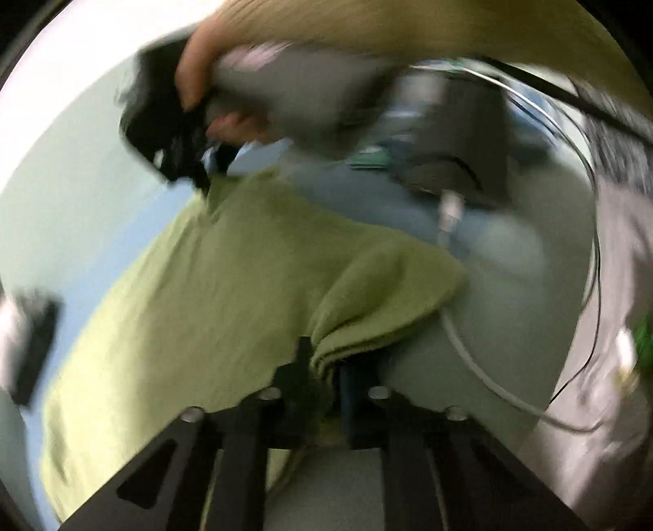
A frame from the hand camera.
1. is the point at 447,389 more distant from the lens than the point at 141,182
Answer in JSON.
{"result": false}
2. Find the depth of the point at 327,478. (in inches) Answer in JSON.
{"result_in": 4.5}
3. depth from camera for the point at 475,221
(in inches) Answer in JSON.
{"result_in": 7.2}
